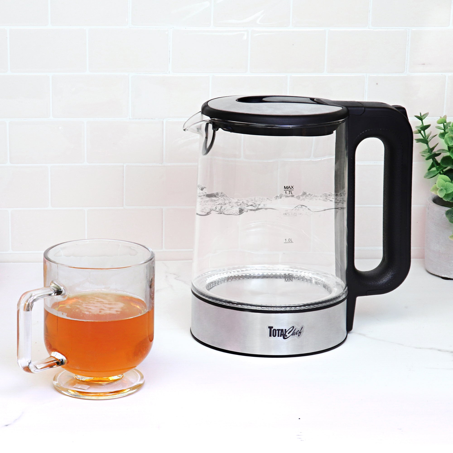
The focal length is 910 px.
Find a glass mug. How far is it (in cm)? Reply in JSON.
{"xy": [92, 316], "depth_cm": 75.5}
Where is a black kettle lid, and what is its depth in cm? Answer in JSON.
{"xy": [275, 115], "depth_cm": 81.2}
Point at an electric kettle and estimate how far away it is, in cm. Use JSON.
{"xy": [290, 220], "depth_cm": 89.5}
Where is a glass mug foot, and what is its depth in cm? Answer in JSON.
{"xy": [97, 385], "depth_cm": 79.2}
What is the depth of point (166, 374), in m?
0.827
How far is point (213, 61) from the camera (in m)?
1.106
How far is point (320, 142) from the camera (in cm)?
87.6
